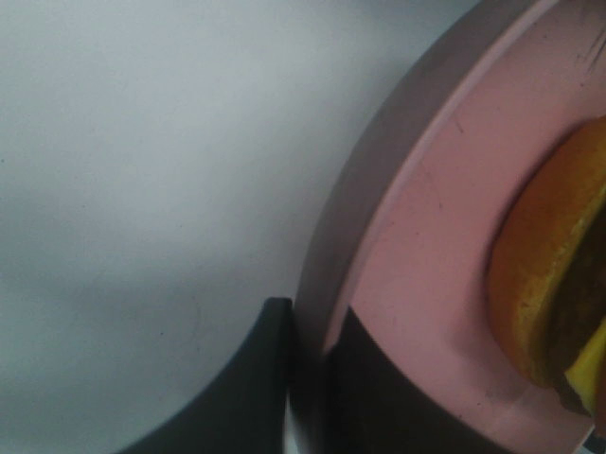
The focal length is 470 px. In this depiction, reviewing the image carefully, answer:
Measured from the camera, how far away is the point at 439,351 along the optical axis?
13.7 centimetres

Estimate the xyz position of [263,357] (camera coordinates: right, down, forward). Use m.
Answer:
(-0.007, 0.027, 0.086)

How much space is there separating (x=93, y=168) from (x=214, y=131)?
4.9cm

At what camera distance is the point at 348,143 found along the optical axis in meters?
0.23

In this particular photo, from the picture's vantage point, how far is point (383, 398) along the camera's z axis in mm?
73

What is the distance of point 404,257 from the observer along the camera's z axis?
4.76 inches

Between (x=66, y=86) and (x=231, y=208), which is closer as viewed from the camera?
(x=66, y=86)

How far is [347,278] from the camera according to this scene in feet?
0.27

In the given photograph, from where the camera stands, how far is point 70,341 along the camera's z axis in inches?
7.49

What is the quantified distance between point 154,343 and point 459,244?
142 mm

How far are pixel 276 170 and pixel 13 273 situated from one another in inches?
4.33

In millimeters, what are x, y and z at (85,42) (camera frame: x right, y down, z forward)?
(-76, -58, 167)

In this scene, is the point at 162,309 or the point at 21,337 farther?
the point at 162,309

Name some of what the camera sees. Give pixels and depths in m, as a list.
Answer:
- burger (553,275): 0.126 m
- plate (417,237): 0.121 m

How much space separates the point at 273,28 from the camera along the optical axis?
0.649 feet

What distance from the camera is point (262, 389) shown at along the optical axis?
7.6cm

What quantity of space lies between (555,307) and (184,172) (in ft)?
0.46

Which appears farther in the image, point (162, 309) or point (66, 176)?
point (162, 309)
